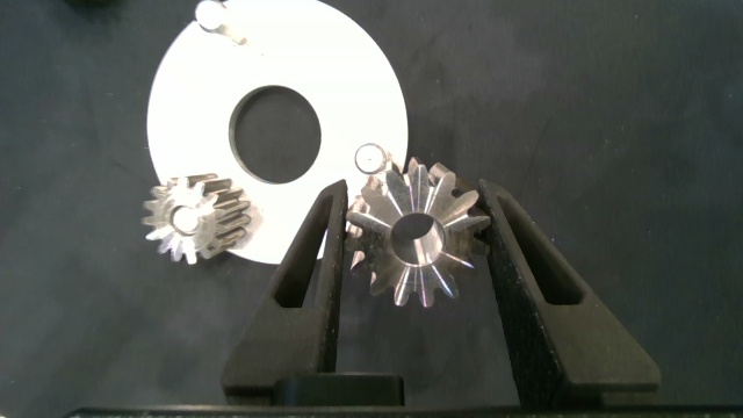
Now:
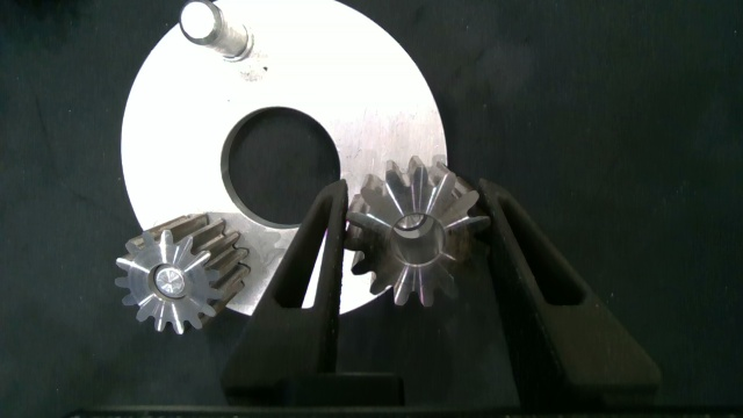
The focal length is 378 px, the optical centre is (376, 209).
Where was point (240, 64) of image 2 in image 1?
[244, 50]
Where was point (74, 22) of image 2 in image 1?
[117, 24]
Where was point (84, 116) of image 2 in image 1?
[121, 98]
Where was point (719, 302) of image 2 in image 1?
[642, 244]
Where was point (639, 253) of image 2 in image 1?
[572, 202]
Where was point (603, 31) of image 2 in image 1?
[530, 19]
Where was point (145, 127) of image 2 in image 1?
[169, 103]
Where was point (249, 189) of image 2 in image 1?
[250, 154]
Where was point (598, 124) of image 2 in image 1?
[531, 94]
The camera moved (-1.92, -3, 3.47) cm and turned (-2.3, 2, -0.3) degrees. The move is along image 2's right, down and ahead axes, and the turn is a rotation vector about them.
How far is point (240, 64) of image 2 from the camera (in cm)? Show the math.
In image 1: (244, 50)
Lens distortion: small
Corrected for the turn = (244, 50) rotated by (2.3, -2, 0.3) degrees = (227, 29)
Parallax in y = 29 − 64 = -35 px
Pixels from centre = 29 − 209 = -180 px
Depth = (focal length × move down − pixels from centre × move ahead) ÷ parallax = (378 × (-3) − (-180) × 3.47) ÷ (-35) = (-1134 − (-624.6)) ÷ (-35) = -509.4 ÷ (-35) = 14.6 cm
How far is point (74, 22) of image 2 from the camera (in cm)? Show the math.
In image 1: (117, 24)
Lens distortion: small
Corrected for the turn = (117, 24) rotated by (2.3, -2, 0.3) degrees = (92, -2)
Parallax in y = -2 − 22 = -24 px
Pixels from centre = -2 − 209 = -211 px
Depth = (focal length × move down − pixels from centre × move ahead) ÷ parallax = (378 × (-3) − (-211) × 3.47) ÷ (-24) = (-1134 − (-732.17)) ÷ (-24) = -401.83 ÷ (-24) = 16.7 cm
